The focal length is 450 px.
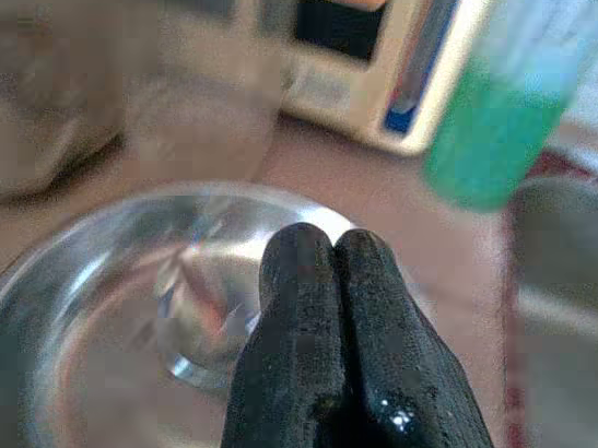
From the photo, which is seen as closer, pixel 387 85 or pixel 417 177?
pixel 387 85

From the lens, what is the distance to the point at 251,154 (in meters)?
0.26

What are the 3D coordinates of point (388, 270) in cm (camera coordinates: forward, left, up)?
(7.7, -1.6, -0.8)

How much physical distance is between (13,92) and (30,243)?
7.0cm

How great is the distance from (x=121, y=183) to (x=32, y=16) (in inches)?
3.66

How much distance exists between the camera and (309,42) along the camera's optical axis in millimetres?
252

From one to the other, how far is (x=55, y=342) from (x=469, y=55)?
0.24 m

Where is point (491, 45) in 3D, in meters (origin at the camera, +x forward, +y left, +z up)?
(0.224, -0.098, 0.091)

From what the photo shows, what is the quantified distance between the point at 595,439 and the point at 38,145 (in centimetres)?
45.5

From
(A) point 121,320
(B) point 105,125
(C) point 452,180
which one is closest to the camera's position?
(A) point 121,320

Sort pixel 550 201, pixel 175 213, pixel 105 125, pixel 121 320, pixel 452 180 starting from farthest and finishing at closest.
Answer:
pixel 550 201
pixel 452 180
pixel 105 125
pixel 175 213
pixel 121 320

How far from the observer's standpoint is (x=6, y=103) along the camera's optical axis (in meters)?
0.18

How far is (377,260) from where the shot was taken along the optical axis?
80mm

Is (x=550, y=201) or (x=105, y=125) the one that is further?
(x=550, y=201)

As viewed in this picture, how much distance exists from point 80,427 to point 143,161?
0.15 m

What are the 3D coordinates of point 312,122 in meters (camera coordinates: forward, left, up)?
(0.309, -0.009, 0.071)

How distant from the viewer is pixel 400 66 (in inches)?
9.64

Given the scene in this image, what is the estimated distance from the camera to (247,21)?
0.25m

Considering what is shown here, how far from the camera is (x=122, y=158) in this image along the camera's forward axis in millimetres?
257

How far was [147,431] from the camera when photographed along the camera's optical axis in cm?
15.2

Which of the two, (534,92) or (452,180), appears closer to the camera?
(534,92)

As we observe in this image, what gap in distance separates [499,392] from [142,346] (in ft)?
0.52

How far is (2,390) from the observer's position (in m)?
0.15
